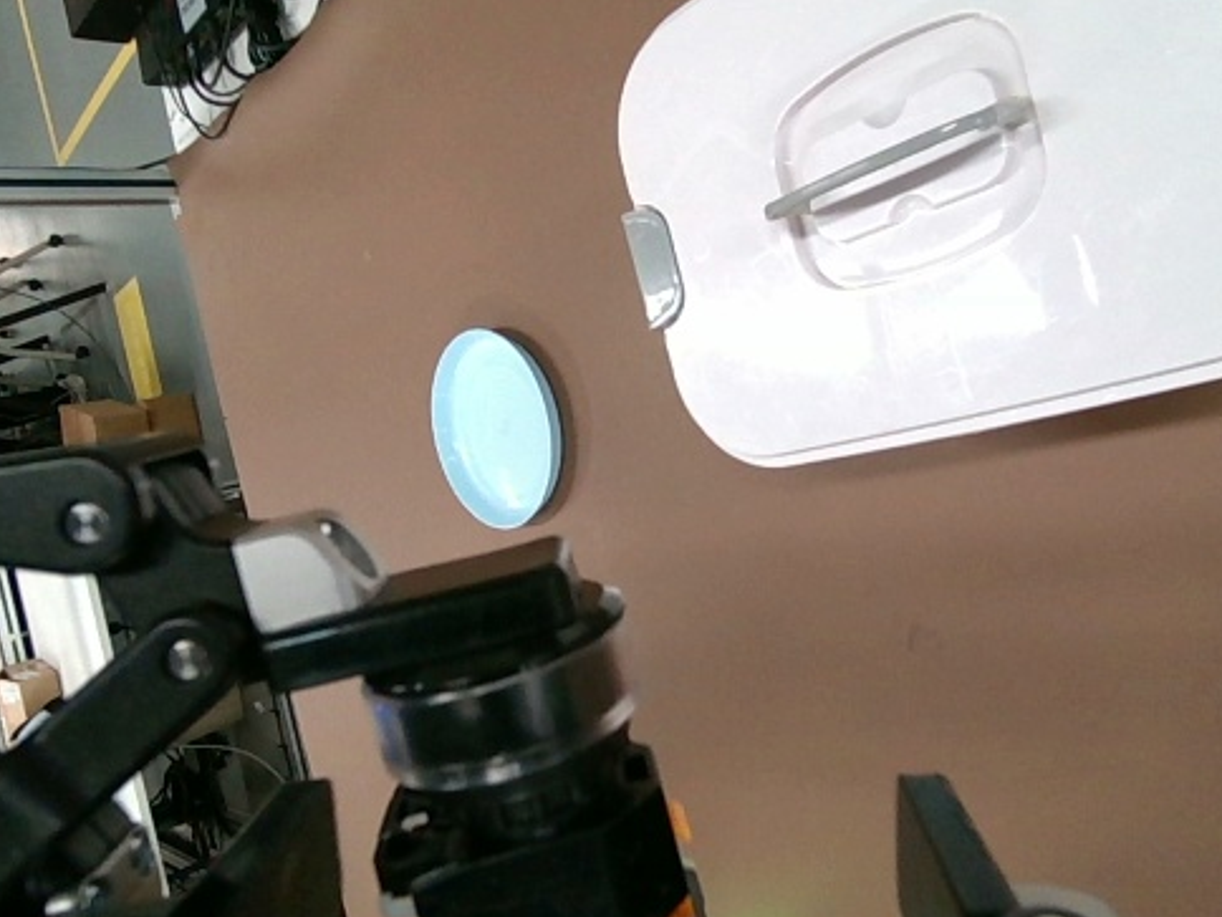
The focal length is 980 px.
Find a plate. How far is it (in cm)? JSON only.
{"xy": [498, 423], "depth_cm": 89.5}
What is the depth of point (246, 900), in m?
0.119
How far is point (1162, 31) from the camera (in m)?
0.340
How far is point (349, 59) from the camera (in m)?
0.995
